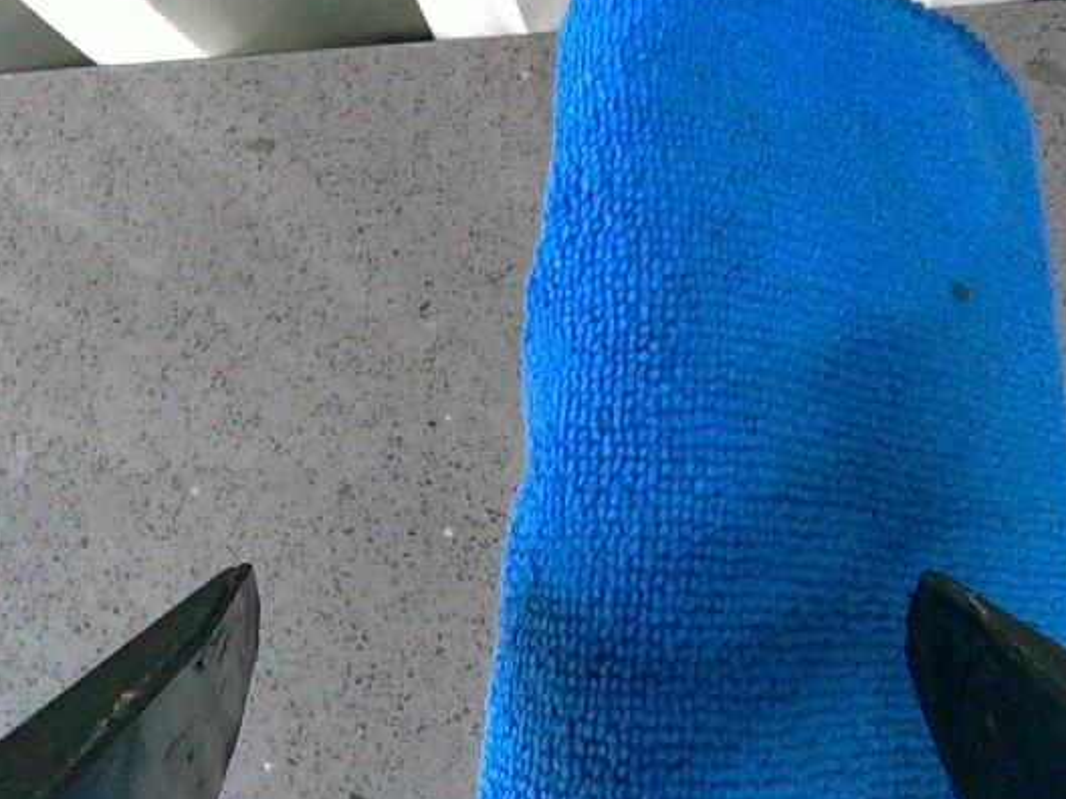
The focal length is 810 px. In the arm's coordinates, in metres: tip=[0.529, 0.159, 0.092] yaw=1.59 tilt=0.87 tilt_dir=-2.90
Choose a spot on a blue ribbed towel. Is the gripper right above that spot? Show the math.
Blue ribbed towel: pixel (794, 398)
Going straight down, the gripper lands at: (570, 601)
Offset right in the picture ≈ 0.030 m
Offset up in the picture ≈ 0.026 m
Picture right, in the arm's axes = (cos(yaw), sin(yaw)) = (cos(1.59), sin(1.59)) = (-0.019, 1.000)
Picture up, in the arm's axes = (-sin(yaw), cos(yaw)) = (-1.000, -0.019)
Move = offset right × picture right + offset up × picture up = 0.030 × (-0.019, 1.000) + 0.026 × (-1.000, -0.019) = (-0.027, 0.030) m
New position = tip + move = (0.529, 0.159) + (-0.027, 0.030) = (0.502, 0.189) m
Length of the move = √((-0.027)² + 0.030²) = 0.040 m
Lined up (within 0.02 m)? 0.040 ≥ 0.02, so no
